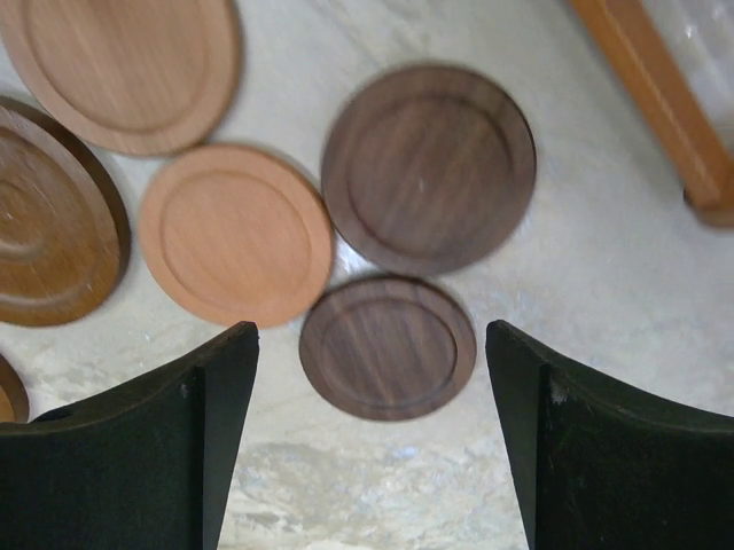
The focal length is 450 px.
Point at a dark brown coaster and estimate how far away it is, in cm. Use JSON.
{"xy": [429, 163], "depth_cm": 18.6}
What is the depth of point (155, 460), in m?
0.081
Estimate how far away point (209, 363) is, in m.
0.106
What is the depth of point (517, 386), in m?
0.117
